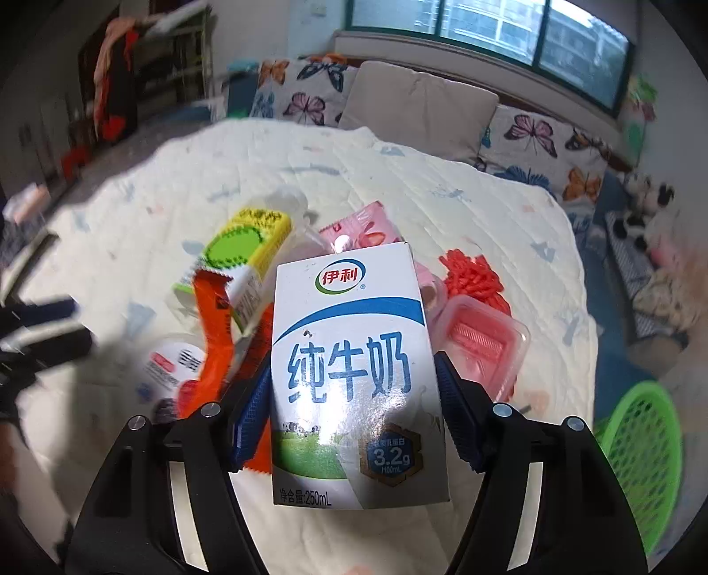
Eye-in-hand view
> Distance of the surface at <586, 263> from the lens in cm?
approximately 80.2 centimetres
> What's the camera depth reading for the surface at <244, 410> in cm?
approximately 7.2 centimetres
> Measured from the camera, is the surface at <243, 317> farther than the surface at <339, 116>?
no
> Guess how far the surface at <417, 312> is from the lens. (in cm)
approximately 9.7 centimetres
